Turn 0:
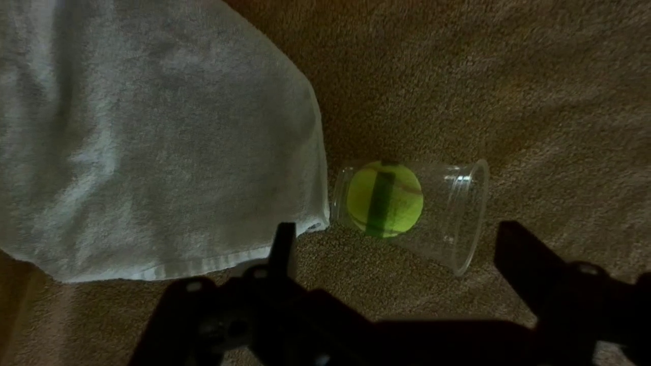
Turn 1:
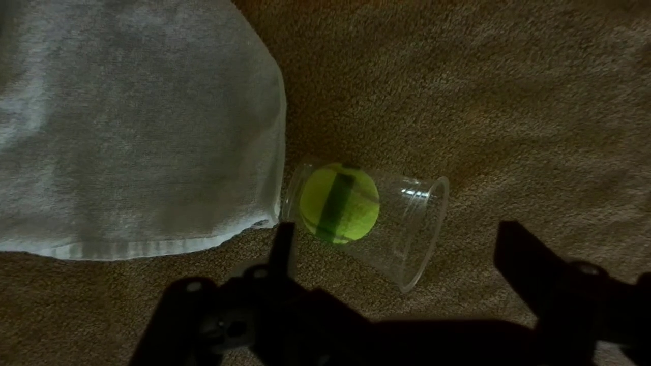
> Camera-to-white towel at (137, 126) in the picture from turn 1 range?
From where the picture was taken, the white towel at (137, 126) in the picture from turn 1 is about 30.3 centimetres away.
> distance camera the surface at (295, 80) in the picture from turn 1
The surface at (295, 80) in the picture from turn 1 lies at roughly 30.9 centimetres from the camera.
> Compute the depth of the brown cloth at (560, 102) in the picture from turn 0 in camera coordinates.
The brown cloth at (560, 102) in the picture from turn 0 lies at roughly 32.3 centimetres from the camera.
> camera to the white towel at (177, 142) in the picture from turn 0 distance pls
The depth of the white towel at (177, 142) in the picture from turn 0 is 33.3 centimetres.
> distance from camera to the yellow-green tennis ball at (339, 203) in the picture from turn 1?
Seen from the camera, the yellow-green tennis ball at (339, 203) in the picture from turn 1 lies at a depth of 27.3 centimetres.
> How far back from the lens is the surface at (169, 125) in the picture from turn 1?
The surface at (169, 125) in the picture from turn 1 sits 30.5 centimetres from the camera.
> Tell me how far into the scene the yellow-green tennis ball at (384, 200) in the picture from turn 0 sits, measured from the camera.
Relative to the camera, the yellow-green tennis ball at (384, 200) in the picture from turn 0 sits at a depth of 28.7 centimetres.
